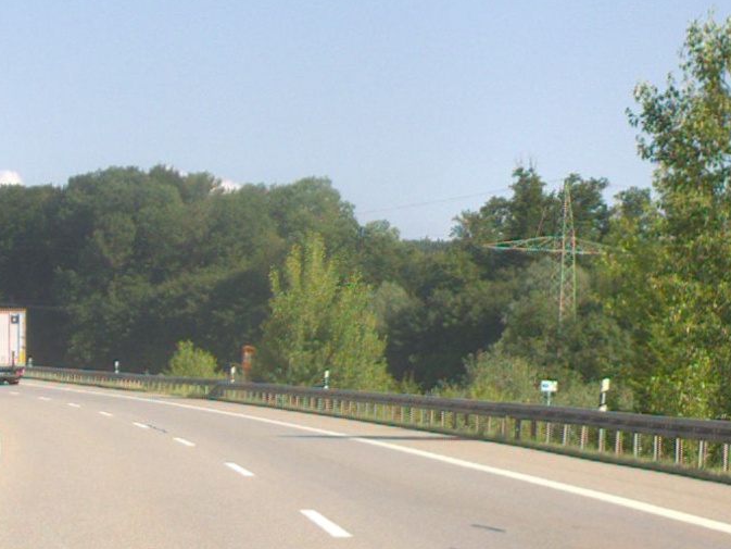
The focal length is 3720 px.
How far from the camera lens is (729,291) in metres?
70.7

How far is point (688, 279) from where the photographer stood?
80387 mm

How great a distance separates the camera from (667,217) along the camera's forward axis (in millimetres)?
70936

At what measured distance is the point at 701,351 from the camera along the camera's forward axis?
7731 centimetres

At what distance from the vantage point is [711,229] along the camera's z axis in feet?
233
